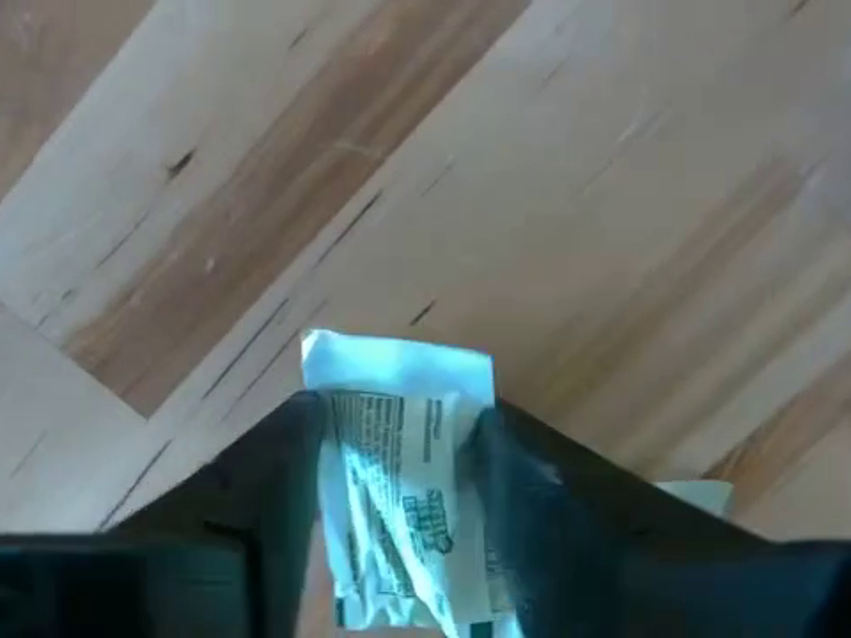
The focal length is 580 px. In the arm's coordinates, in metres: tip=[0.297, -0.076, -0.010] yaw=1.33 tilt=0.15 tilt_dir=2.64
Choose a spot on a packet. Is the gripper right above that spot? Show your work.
Packet: pixel (389, 442)
Where the gripper would land: (403, 425)
Error right in the image ≈ -0.003 m
Error up in the image ≈ 0.001 m
Image right, in the arm's axes = (cos(yaw), sin(yaw)) = (cos(1.33), sin(1.33)) = (0.238, 0.971)
Image up, in the arm's axes = (-sin(yaw), cos(yaw)) = (-0.971, 0.238)
Move = error right × image right + error up × image up = -0.003 × (0.238, 0.971) + 0.001 × (-0.971, 0.238) = (-0.002, -0.003) m
Goal = tip + move = (0.297, -0.076) + (-0.002, -0.003) = (0.295, -0.079) m
Distance to move = √((-0.002)² + (-0.003)²) = 0.004 m
Lined up (within 0.02 m)? 0.004 < 0.02, so yes
